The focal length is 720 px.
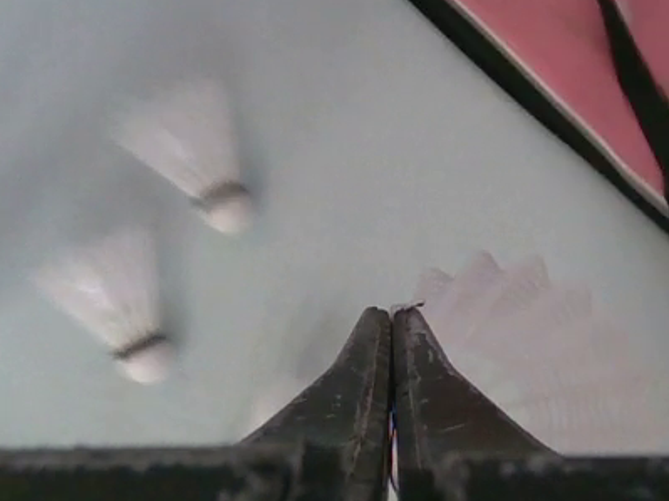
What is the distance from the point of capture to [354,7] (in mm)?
432

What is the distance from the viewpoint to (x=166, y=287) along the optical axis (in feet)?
1.36

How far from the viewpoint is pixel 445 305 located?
0.38 m

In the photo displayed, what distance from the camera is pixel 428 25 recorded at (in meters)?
0.42

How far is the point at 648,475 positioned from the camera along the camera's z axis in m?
0.03

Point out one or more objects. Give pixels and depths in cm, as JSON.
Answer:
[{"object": "black woven strap", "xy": [666, 153], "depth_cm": 35.7}, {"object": "shuttlecock", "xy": [532, 337], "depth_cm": 37.3}]

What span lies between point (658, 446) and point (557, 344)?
0.07 meters

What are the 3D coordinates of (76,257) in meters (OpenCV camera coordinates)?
(-0.148, 0.004, 0.429)

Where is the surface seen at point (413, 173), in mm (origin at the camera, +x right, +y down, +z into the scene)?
(45, -43, 403)

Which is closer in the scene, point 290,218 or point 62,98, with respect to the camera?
point 290,218

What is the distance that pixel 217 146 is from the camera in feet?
1.39

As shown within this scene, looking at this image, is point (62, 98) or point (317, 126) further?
point (62, 98)

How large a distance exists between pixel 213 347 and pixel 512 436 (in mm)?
333

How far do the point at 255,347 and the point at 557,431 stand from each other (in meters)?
0.17

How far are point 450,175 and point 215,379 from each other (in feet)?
0.56

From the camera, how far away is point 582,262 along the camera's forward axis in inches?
14.78

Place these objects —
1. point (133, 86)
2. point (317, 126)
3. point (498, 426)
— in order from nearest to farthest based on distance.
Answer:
point (498, 426) → point (317, 126) → point (133, 86)

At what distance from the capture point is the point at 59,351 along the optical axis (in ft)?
1.37
